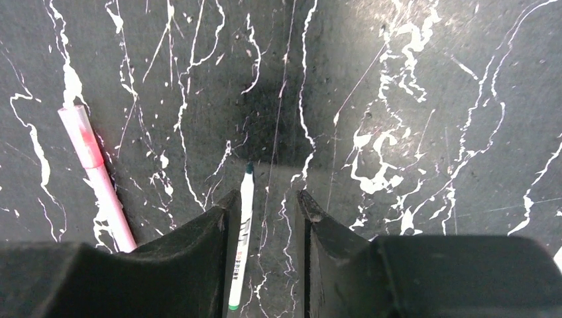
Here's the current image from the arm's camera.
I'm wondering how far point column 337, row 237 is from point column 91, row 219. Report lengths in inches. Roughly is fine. I'd say 8 in.
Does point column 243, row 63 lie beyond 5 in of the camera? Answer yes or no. Yes.
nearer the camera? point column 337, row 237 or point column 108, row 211 It's point column 337, row 237.
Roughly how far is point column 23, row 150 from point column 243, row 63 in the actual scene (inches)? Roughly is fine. It's about 7 in.
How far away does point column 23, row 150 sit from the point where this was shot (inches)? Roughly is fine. It's about 8 in away.
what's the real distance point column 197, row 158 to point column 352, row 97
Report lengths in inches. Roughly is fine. Looks like 4 in.
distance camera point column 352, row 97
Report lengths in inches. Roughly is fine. The camera is 6 in from point column 352, row 97.
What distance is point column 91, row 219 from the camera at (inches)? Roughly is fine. Maybe 9 in.
